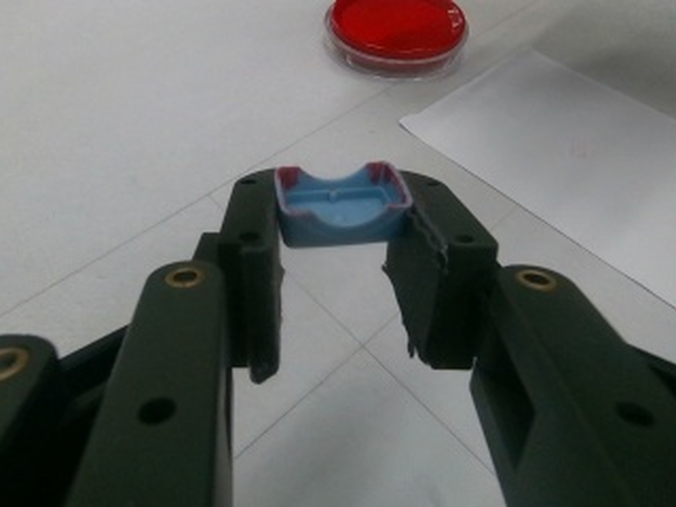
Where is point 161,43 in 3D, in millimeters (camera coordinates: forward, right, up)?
(257, -102, 122)

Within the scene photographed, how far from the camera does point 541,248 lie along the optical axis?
0.190 meters

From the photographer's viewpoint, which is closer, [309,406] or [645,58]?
[309,406]

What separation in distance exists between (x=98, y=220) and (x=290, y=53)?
0.145 metres

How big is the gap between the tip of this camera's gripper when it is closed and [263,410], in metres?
0.069

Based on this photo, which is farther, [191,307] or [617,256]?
[617,256]

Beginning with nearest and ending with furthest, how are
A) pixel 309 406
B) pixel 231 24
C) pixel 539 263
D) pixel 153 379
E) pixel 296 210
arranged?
pixel 153 379 < pixel 296 210 < pixel 309 406 < pixel 539 263 < pixel 231 24

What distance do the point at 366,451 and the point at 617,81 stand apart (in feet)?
0.799

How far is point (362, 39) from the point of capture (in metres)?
0.244

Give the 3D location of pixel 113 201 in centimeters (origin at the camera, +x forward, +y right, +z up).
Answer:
(18.8, -9.6, 2.2)

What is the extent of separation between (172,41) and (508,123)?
0.630 feet

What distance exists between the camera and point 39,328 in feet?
0.501

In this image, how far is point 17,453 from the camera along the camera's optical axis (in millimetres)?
51

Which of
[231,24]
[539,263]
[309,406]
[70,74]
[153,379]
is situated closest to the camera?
[153,379]

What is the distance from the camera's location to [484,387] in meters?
0.085

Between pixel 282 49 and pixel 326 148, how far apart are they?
8.6cm

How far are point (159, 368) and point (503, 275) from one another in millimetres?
59

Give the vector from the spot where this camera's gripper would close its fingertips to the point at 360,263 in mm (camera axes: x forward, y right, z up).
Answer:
(72, 12, -8)

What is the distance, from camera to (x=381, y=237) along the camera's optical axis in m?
0.104

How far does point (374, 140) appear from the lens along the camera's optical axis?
0.725ft

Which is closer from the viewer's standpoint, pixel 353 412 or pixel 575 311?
pixel 575 311

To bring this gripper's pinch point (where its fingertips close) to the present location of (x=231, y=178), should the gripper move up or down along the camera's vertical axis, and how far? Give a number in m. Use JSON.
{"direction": "up", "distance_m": 0.029}

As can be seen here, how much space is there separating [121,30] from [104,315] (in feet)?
0.631

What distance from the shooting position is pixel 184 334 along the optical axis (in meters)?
0.064

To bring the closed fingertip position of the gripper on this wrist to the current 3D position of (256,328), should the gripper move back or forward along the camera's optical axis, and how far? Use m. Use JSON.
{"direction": "back", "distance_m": 0.020}

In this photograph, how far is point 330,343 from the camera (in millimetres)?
159

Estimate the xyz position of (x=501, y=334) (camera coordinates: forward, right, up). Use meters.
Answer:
(0.078, 0.027, -0.014)
